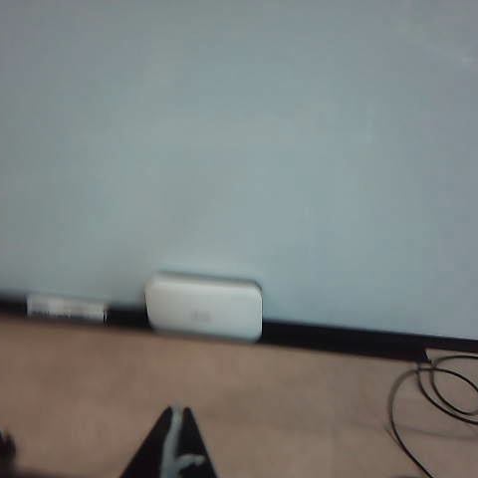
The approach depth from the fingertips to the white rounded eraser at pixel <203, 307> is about 30.5cm.
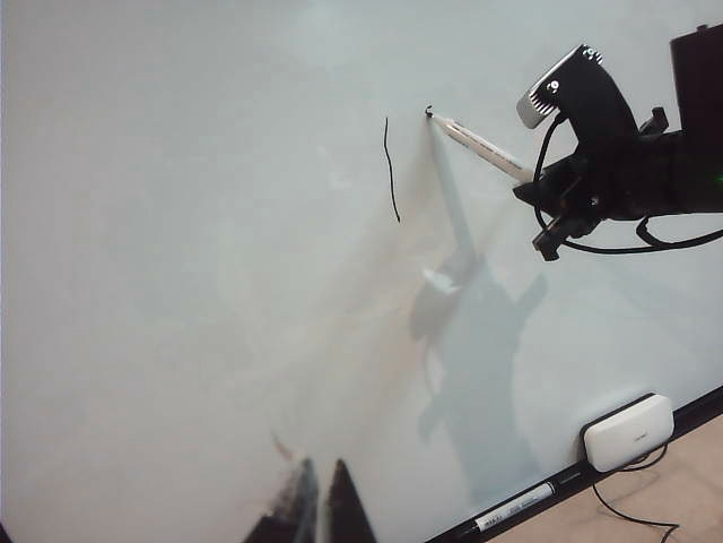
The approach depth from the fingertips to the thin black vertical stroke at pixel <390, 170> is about 43.1cm.
